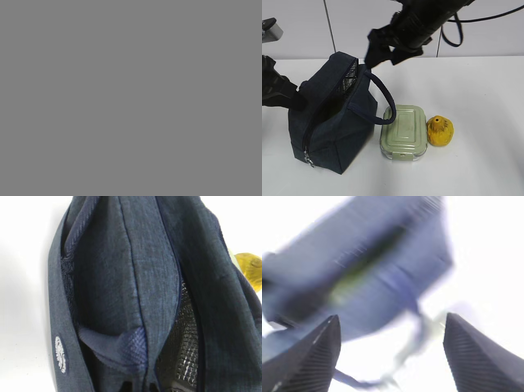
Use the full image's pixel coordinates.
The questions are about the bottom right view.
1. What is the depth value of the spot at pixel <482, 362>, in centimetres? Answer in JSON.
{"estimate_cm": 7.6}
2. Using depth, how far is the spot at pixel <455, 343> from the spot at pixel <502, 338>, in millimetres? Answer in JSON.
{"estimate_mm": 224}
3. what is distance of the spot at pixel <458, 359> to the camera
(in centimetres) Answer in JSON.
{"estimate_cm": 10.1}
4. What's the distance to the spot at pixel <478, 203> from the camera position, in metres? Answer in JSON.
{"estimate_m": 0.325}
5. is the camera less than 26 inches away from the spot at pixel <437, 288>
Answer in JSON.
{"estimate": true}
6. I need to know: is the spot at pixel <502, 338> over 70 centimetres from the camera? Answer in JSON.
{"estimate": false}
